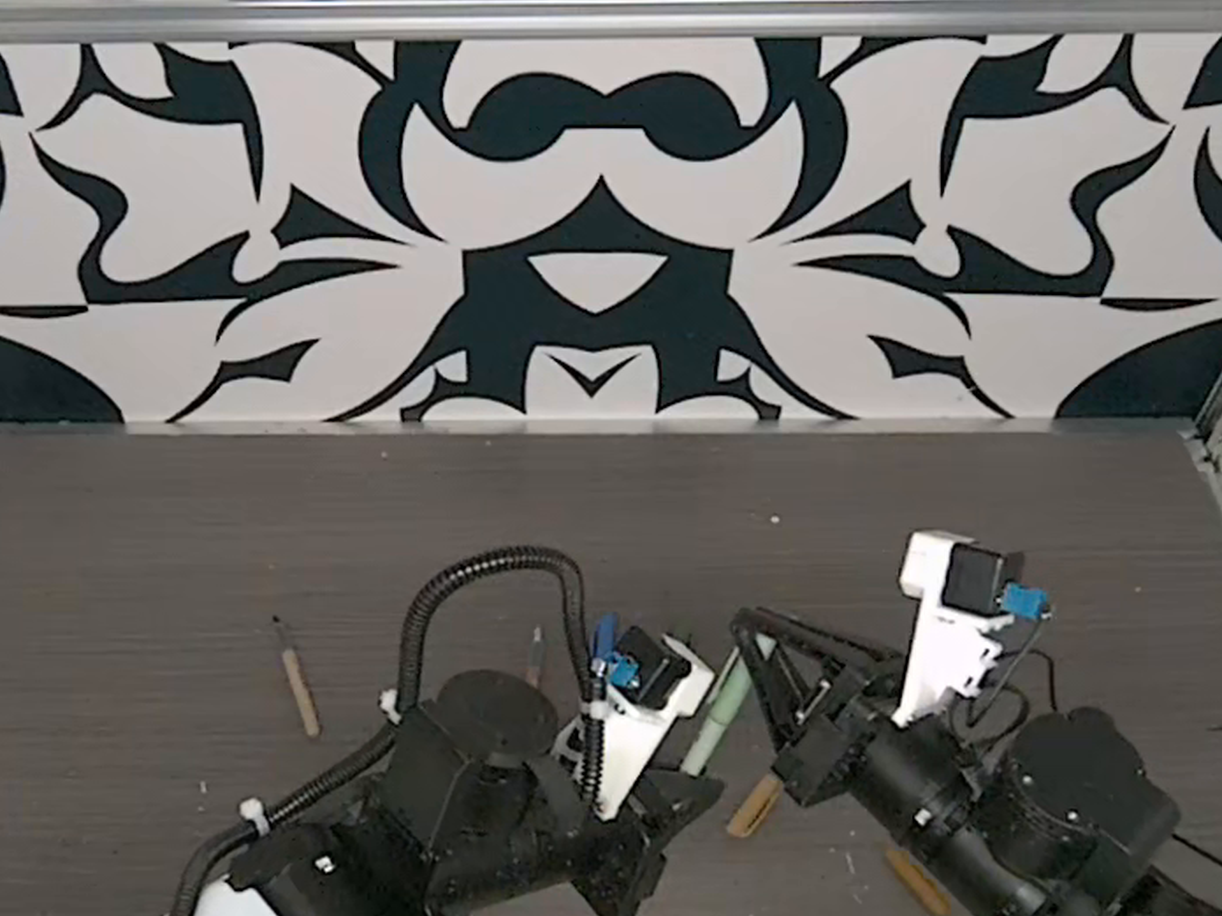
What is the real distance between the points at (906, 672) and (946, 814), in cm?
6.8
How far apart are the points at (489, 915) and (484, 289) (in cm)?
54.9
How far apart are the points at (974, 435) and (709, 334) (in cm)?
28.5
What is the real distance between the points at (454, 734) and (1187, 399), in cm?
99.8
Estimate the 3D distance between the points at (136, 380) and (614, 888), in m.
0.792
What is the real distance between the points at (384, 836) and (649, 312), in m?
0.705
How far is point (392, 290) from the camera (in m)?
1.174
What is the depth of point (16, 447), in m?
1.276
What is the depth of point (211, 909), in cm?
55.4
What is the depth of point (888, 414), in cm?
130.1
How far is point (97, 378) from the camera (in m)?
1.265
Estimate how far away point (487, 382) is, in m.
1.268
